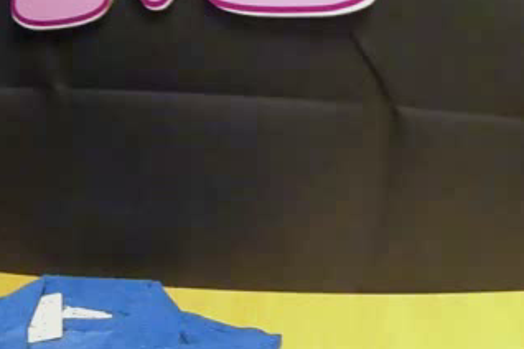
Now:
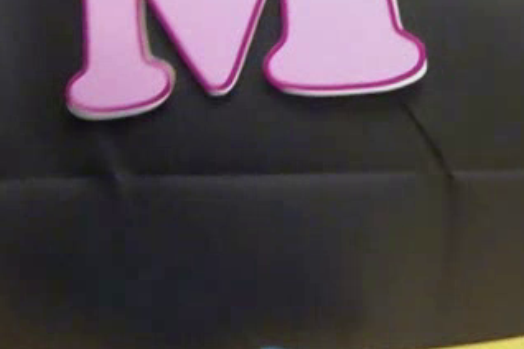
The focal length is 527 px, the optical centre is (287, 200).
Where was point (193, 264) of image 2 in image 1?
[124, 182]
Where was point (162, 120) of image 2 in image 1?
[100, 35]
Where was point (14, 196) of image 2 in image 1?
out of view
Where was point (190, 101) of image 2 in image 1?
[127, 16]
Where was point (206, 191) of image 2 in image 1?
[139, 111]
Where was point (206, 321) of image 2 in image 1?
[136, 241]
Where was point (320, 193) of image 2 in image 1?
[253, 120]
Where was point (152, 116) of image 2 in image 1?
[90, 29]
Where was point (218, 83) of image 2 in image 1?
out of view
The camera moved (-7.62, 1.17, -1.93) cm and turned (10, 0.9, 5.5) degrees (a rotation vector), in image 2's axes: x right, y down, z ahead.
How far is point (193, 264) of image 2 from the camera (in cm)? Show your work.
In image 1: (124, 182)
Lens distortion: too large to triangulate
Depth by eye ~ 53.9 cm
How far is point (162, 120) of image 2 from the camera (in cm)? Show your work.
In image 1: (100, 35)
Lens distortion: too large to triangulate
Depth by eye ~ 49.5 cm
